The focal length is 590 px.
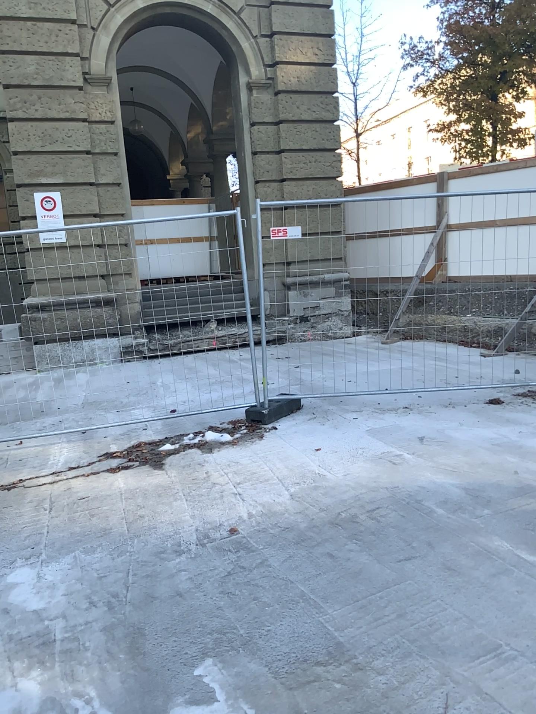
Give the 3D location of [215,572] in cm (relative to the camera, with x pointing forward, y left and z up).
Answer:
(293, 26, -110)

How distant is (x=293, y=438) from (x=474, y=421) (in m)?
1.51

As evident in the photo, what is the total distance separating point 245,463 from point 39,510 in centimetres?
147

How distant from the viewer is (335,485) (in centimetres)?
384

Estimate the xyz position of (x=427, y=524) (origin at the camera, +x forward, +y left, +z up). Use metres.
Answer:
(3.17, -0.86, -0.94)

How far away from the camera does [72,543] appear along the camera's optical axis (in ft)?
11.1

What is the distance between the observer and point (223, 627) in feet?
8.13

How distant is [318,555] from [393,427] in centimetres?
217

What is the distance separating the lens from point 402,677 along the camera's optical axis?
2.08 meters

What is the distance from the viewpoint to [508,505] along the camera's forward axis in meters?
3.29

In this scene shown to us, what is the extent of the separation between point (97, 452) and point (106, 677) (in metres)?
2.86

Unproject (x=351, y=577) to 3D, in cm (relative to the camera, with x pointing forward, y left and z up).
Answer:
(276, -40, -106)

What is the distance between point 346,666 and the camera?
2172 mm

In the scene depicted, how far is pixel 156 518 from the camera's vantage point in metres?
3.62

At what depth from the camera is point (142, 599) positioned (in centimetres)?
275

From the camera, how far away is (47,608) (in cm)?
276

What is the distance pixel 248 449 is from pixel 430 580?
2.33m
